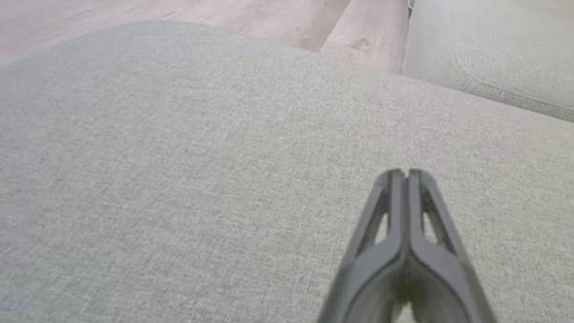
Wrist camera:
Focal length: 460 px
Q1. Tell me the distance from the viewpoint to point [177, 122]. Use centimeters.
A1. 31.0 centimetres

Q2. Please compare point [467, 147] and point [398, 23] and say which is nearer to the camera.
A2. Point [467, 147]

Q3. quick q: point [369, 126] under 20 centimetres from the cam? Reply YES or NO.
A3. NO

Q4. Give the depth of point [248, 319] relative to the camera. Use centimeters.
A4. 19.7 centimetres

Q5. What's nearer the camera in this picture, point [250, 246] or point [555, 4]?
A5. Point [250, 246]

